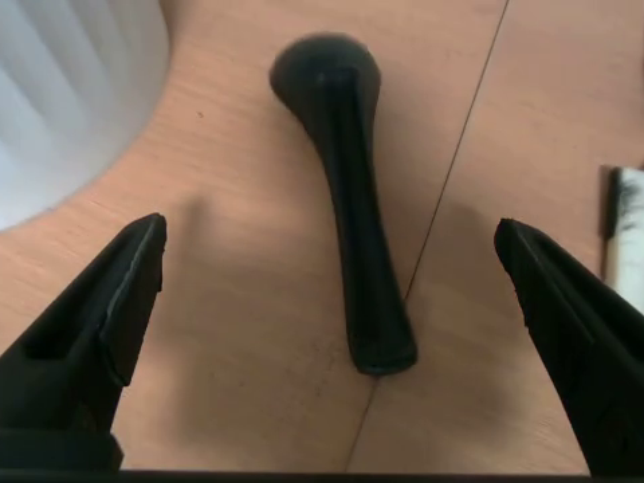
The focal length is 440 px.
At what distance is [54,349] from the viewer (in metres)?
0.077

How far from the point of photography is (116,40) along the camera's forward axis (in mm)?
157

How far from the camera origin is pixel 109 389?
84 mm

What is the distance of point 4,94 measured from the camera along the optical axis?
0.129 meters

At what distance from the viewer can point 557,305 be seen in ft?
0.319

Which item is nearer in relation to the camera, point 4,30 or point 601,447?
point 601,447

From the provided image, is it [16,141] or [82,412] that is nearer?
[82,412]

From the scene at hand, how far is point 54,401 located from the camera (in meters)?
0.065

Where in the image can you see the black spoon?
[353, 213]

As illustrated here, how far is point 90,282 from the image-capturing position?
8.9 cm

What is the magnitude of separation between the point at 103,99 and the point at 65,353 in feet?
0.388

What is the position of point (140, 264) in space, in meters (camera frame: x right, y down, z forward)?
(-0.042, 0.005, 0.100)

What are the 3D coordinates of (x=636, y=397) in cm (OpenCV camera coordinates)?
(5.2, 2.6, 7.5)

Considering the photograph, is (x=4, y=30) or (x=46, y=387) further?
(x=4, y=30)

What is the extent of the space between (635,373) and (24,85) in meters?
0.172

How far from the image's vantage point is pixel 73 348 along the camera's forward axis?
0.246ft
